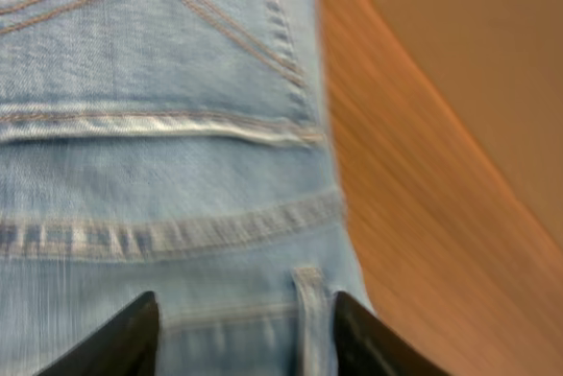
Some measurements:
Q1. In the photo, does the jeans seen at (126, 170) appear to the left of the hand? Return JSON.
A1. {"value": true}

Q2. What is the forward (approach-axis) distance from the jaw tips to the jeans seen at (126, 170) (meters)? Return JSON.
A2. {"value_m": 0.08}

